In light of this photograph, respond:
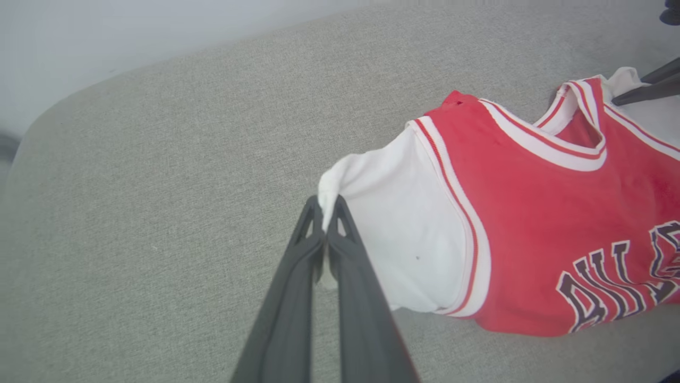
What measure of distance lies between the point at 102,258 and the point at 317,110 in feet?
0.802

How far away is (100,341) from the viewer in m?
0.197

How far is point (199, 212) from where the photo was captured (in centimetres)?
23.4

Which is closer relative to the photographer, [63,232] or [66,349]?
[66,349]

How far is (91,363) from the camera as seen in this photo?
19.2 cm

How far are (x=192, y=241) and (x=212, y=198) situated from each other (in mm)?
41

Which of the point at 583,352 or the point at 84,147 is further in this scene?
the point at 84,147

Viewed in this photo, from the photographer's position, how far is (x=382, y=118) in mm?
268

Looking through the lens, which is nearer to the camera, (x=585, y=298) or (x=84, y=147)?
(x=585, y=298)

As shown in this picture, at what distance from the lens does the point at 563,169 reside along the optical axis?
0.206m

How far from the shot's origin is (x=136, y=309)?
205 millimetres

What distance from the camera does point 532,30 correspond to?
32.6cm

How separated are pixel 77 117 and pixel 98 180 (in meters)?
0.120

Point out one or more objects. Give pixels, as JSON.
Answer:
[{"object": "white sleeve", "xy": [393, 234]}]

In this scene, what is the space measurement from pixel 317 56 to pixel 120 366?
1.170 ft

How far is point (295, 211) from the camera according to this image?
0.230 meters

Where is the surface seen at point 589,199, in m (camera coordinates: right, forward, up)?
(0.203, 0.200, -0.013)

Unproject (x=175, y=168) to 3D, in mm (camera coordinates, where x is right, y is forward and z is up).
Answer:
(-163, 256, 15)
